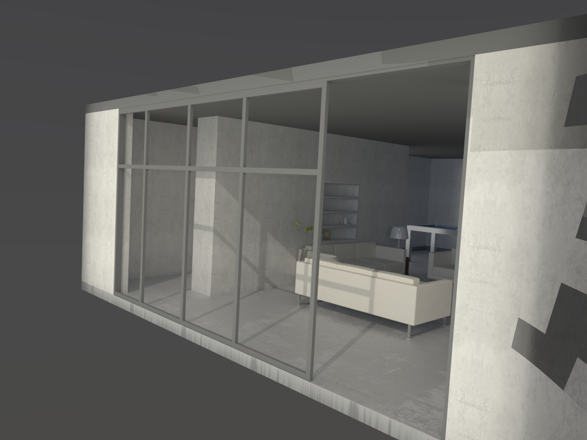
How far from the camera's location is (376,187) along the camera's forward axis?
952 centimetres

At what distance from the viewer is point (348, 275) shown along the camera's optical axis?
245 inches

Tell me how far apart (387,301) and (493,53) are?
3.36 metres

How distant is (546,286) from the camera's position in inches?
113

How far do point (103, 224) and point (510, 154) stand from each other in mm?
5691

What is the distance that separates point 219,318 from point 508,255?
12.5 feet

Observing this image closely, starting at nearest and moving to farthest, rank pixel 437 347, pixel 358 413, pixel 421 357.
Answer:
pixel 358 413 → pixel 421 357 → pixel 437 347

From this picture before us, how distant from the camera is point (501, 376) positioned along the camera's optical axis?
3.07 m

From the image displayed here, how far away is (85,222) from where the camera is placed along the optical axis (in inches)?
297

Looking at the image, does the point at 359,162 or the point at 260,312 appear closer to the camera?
the point at 260,312

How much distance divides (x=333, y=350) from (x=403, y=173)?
579 centimetres

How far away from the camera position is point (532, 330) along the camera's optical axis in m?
2.93

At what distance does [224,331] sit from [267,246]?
2.41 meters

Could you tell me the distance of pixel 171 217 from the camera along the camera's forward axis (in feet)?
27.6

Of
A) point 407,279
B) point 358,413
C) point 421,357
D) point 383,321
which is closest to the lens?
point 358,413

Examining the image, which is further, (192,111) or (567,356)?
(192,111)

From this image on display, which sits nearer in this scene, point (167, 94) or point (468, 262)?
point (468, 262)

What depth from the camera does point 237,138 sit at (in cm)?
718

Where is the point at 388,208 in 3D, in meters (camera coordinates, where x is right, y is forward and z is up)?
(1.84, 9.84, 0.23)

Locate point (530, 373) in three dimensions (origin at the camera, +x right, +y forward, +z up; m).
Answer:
(1.37, 2.94, -0.89)

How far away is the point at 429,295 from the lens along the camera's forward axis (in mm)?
5740

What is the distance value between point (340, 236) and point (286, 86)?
5144 mm

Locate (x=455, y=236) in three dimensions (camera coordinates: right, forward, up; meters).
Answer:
(4.25, 13.33, -0.44)
